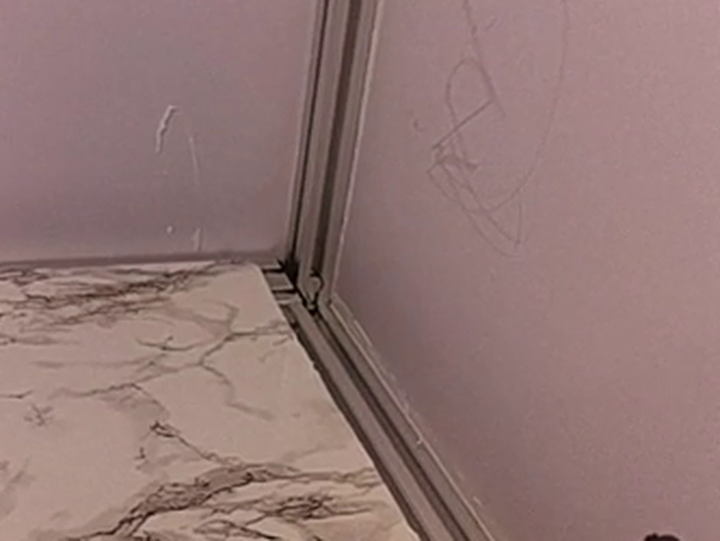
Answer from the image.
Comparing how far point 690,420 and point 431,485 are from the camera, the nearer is point 690,420.
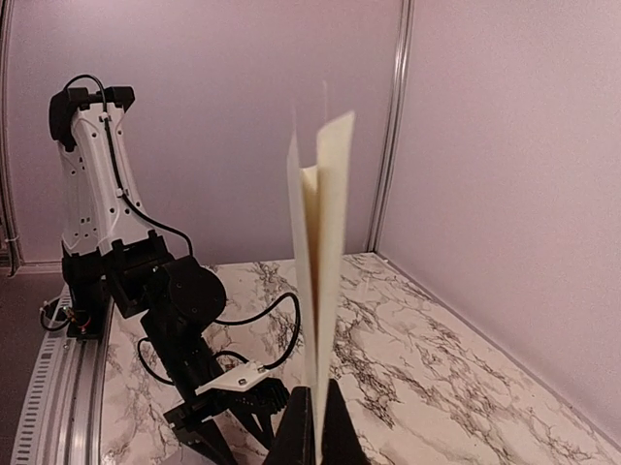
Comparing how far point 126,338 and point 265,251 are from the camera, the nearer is point 126,338.
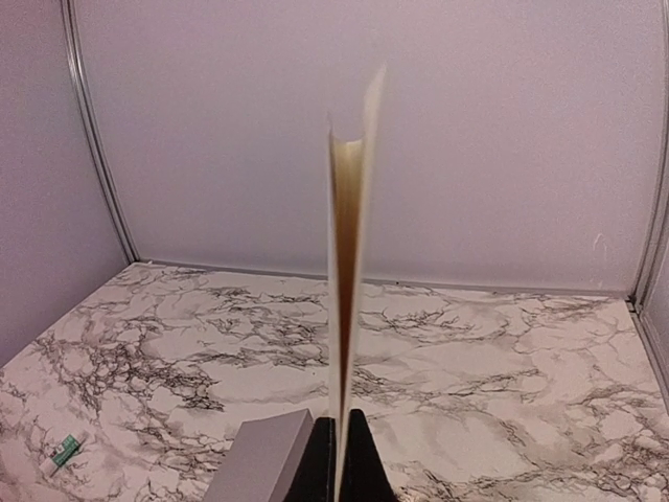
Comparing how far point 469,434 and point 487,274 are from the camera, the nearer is point 469,434.
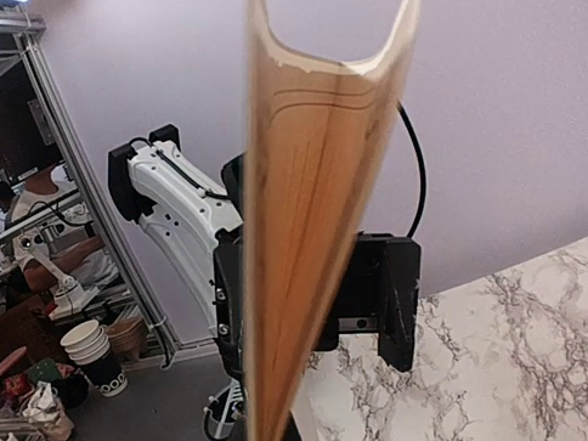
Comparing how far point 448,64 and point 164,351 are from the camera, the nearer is point 448,64.
